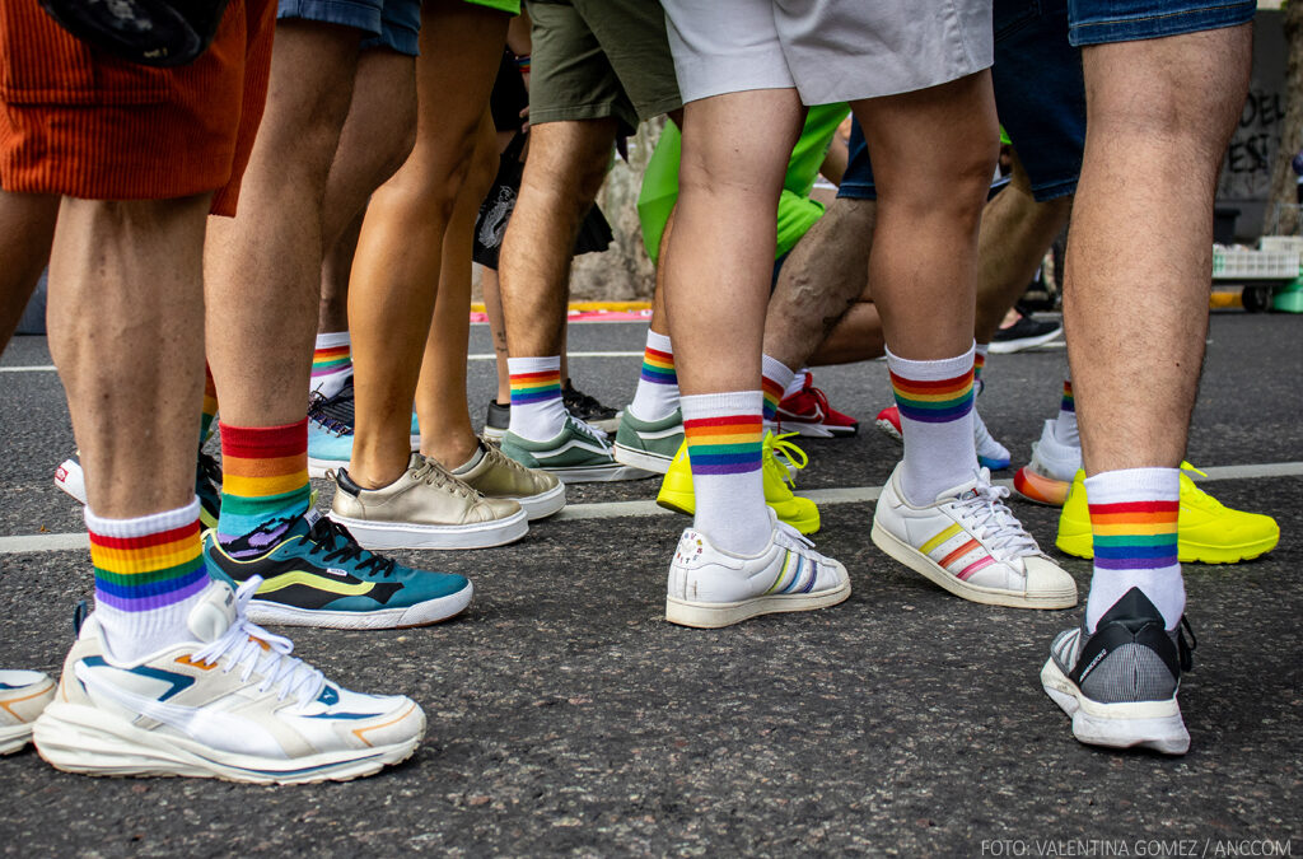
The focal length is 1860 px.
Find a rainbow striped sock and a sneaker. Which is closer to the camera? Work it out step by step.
Rainbow striped sock: at (727, 468), depth ≈ 184.4 cm
Sneaker: at (218, 709), depth ≈ 148.4 cm
Compare the depths: 148.4 < 184.4
Closer to the camera: sneaker
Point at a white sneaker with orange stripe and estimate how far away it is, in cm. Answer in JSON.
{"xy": [970, 546], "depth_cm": 193.8}
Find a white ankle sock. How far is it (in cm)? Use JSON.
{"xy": [1135, 540], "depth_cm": 155.0}
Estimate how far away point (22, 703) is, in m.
1.52
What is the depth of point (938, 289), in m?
1.93
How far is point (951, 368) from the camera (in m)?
1.96
